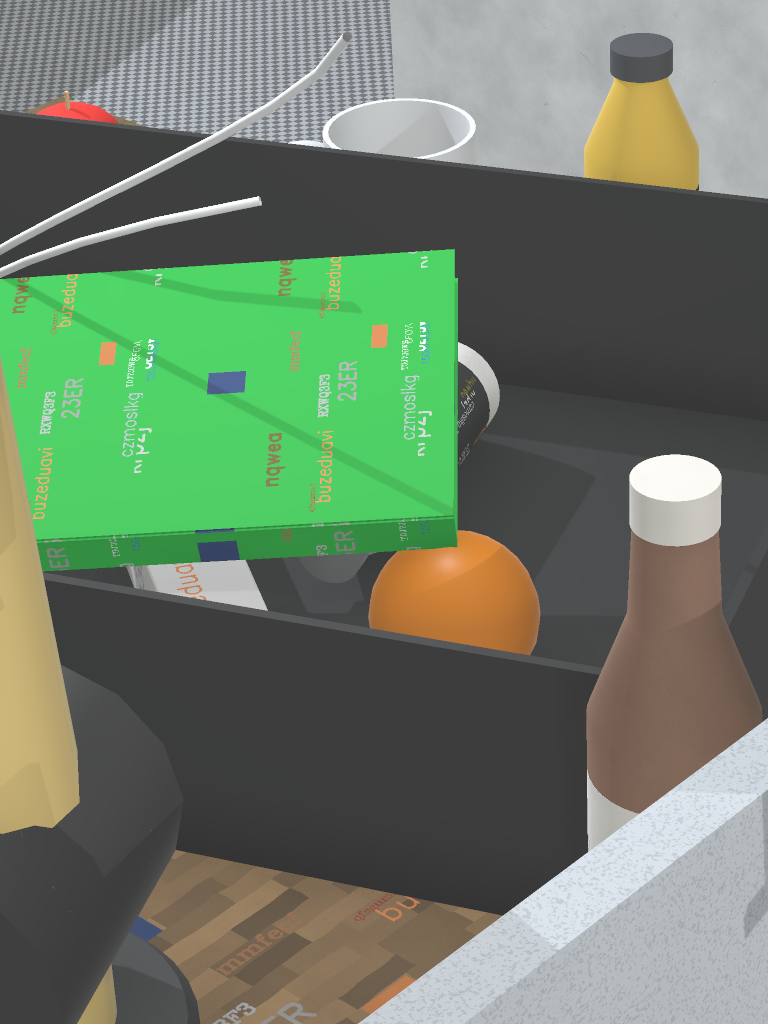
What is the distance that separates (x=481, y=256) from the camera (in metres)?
1.478

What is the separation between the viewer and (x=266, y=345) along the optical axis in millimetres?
1318

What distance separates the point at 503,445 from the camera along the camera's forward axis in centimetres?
145.8

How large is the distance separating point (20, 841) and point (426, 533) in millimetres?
315

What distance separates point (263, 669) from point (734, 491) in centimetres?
35.3

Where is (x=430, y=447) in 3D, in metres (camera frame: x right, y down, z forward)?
(0.020, -0.027, 1.262)

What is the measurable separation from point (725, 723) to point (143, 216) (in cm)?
62.4

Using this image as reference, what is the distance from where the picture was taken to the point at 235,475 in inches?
49.70

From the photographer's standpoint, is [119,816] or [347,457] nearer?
[119,816]

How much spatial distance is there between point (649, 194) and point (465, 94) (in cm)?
65.2

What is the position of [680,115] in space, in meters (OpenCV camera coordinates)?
(0.142, -0.190, 1.440)

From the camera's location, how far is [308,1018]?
111.0 cm

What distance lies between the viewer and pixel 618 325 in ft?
4.822

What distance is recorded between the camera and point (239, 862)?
119.2 cm

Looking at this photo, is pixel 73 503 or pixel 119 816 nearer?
pixel 119 816

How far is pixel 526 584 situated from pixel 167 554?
15.0cm

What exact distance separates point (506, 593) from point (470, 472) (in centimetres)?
20.6

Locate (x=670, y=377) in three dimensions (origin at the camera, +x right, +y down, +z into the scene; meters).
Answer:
(0.140, -0.066, 1.474)

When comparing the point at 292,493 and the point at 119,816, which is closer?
the point at 119,816

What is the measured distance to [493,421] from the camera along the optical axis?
1479 mm

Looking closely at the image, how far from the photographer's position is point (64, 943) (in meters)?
0.969
